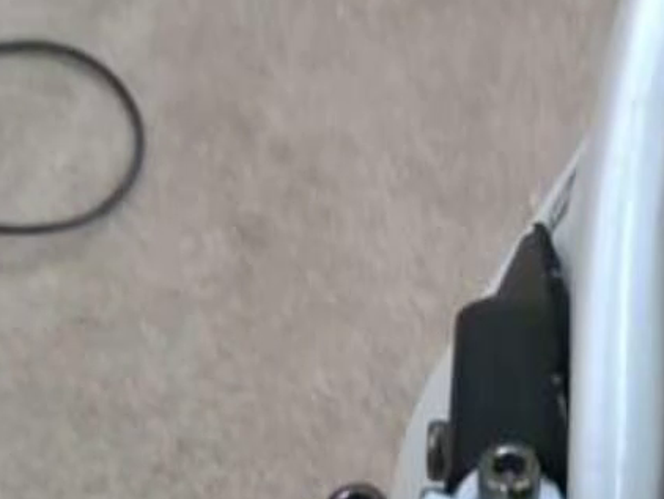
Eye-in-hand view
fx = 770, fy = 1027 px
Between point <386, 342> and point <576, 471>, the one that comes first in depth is point <576, 471>.
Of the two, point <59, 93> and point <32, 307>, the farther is point <59, 93>.
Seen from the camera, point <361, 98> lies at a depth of 74 centimeters.
